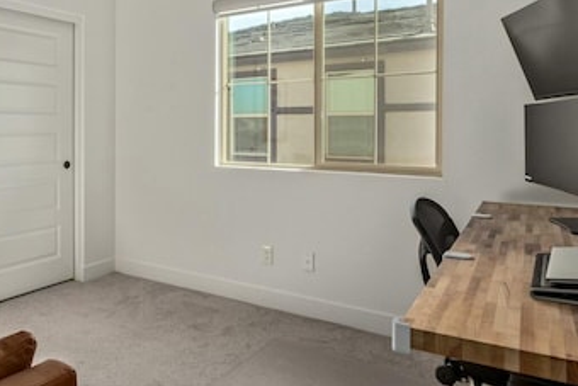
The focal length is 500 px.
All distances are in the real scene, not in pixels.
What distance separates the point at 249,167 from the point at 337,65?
0.91 metres

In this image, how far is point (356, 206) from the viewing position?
10.6 feet

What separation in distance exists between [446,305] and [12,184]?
312 cm

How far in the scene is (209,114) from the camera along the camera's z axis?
3618 millimetres

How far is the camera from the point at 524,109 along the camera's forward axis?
260 centimetres

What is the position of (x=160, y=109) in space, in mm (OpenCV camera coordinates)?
(-1009, -651, 3803)

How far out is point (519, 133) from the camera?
9.16 ft

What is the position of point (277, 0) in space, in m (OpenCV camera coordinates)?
(-0.08, -1.27, 3.24)

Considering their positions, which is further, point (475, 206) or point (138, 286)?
point (138, 286)

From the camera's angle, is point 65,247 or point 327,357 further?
point 65,247

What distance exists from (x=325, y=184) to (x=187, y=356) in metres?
1.31

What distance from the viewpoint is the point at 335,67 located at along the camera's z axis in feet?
10.7

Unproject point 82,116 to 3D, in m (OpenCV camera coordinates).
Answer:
(-1.64, -0.60, 3.75)

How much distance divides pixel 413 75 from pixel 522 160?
724 millimetres

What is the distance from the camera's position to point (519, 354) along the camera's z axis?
104cm

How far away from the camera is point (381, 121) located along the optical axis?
125 inches

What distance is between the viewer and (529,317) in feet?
3.96

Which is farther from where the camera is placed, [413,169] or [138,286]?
[138,286]

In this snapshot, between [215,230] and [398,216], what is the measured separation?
51.7 inches

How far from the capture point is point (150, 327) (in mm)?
3117

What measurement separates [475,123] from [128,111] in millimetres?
2546
